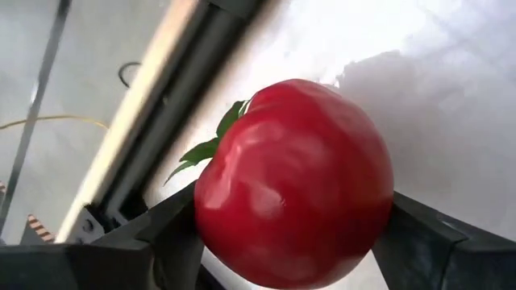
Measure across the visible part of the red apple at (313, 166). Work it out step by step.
True size ≈ 6.0 cm
Endpoints: (220, 259), (365, 115)
Size in the image = sqrt((365 - 220)^2 + (259 - 115)^2) = 204 px
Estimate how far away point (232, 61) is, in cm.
13.3
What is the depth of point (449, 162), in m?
0.11
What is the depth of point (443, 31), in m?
0.10
